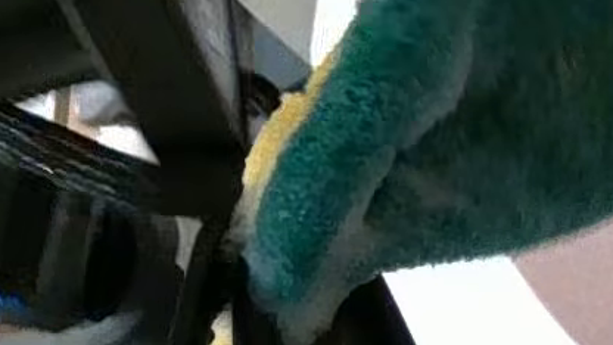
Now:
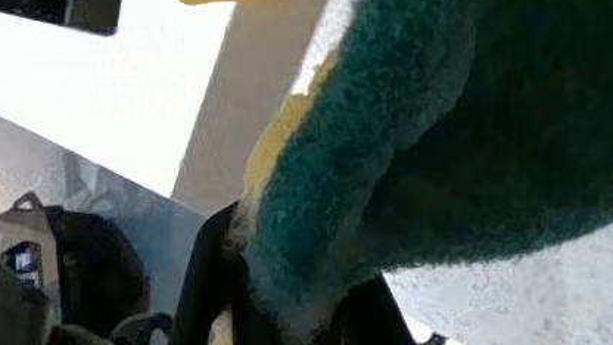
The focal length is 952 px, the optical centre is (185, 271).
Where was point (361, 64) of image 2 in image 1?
on the gripper
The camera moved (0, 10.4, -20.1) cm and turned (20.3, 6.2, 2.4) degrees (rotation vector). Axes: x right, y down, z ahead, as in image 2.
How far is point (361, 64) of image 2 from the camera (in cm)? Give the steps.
In image 1: it moves with the camera, so can't triangulate
Depth by eye ≈ 10.0 cm
